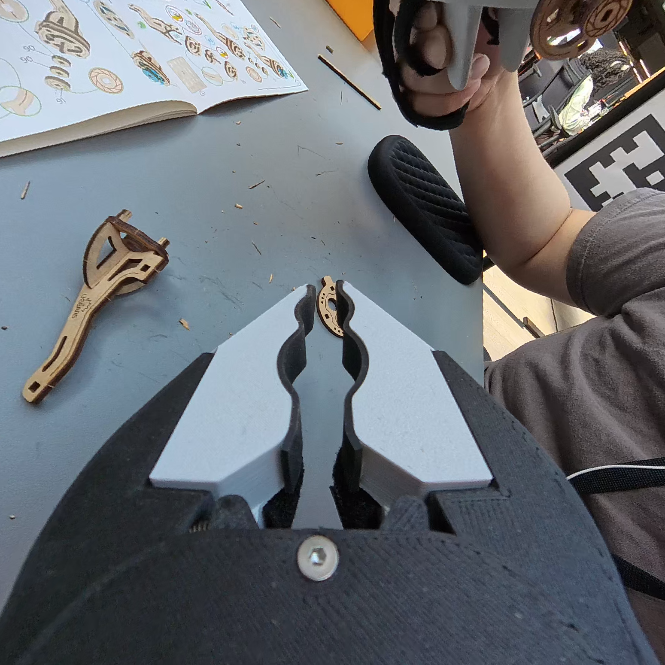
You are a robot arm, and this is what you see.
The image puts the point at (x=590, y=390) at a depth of 0.283 m.
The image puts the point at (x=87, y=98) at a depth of 0.163 m.
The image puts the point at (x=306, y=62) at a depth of 0.341 m.
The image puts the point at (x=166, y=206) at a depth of 0.186 m.
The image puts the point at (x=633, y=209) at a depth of 0.323 m.
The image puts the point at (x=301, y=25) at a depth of 0.364 m.
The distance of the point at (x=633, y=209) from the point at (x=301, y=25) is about 0.389 m.
